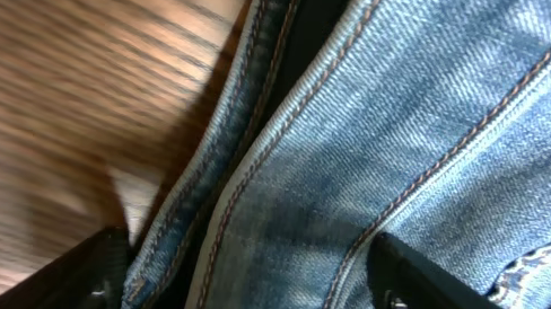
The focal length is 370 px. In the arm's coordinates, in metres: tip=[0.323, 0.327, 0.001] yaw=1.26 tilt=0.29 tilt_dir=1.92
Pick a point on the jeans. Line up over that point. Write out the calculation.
Jeans: at (431, 142)
Going straight down, the gripper lands at: (247, 246)
Gap right in the picture ≈ 0.041 m
Gap up in the picture ≈ 0.031 m
Picture right, in the arm's axes = (cos(yaw), sin(yaw)) = (cos(1.26), sin(1.26)) = (0.306, 0.952)
Picture up, in the arm's axes = (-sin(yaw), cos(yaw)) = (-0.952, 0.306)
Move = gap right × picture right + gap up × picture up = 0.041 × (0.306, 0.952) + 0.031 × (-0.952, 0.306) = (-0.017, 0.049) m
New position = tip + move = (0.323, 0.327) + (-0.017, 0.049) = (0.306, 0.376) m
Distance to move = √((-0.017)² + 0.049²) = 0.052 m
Lined up before the move (within 0.02 m)? 0.052 ≥ 0.02, so no
